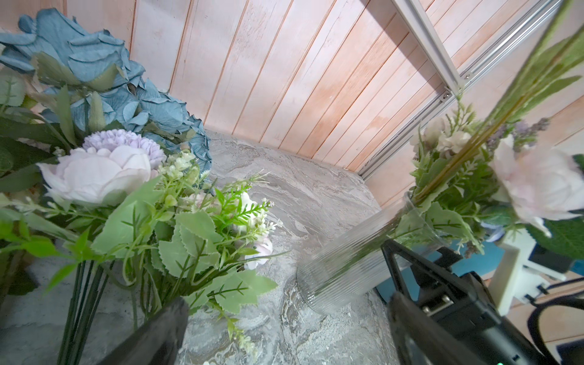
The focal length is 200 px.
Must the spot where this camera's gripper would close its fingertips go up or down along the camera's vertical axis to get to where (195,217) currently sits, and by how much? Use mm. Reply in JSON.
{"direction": "up", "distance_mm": 32}

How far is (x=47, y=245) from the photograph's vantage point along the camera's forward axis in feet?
0.35

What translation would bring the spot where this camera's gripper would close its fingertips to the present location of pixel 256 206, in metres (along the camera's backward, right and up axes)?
(-0.073, -0.023, 0.037)

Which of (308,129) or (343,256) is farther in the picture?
(308,129)

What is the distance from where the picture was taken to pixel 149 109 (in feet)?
0.75

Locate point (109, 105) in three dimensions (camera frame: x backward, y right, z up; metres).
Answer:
(-0.197, -0.171, 0.075)

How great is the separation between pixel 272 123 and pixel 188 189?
393mm

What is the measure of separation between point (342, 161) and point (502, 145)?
58.6 centimetres

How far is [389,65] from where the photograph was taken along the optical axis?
20.57 inches

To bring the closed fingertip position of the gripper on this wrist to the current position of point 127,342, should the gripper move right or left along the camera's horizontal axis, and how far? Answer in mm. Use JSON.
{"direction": "left", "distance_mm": 52}

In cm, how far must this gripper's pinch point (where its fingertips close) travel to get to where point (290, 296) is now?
23.2

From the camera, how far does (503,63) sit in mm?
565

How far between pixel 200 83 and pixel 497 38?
77.8cm

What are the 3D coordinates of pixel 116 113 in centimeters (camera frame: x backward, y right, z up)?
(-20.3, -16.9, 7.0)

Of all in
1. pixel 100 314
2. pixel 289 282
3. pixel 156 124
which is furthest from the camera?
pixel 289 282

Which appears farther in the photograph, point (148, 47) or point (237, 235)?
point (148, 47)

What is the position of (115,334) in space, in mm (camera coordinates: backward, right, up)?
(-183, -153, -123)

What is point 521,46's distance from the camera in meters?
0.54

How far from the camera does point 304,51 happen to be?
1.405 ft

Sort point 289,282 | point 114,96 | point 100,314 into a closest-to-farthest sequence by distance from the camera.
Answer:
point 100,314 < point 114,96 < point 289,282

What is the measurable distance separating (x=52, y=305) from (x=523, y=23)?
1005 millimetres

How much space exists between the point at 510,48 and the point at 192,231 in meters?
0.87

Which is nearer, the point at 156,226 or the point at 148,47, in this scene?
the point at 156,226

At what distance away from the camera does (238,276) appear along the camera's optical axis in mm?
223

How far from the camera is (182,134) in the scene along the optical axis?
0.28m

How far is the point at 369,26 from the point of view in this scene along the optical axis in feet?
1.43

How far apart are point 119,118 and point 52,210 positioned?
12.1 centimetres
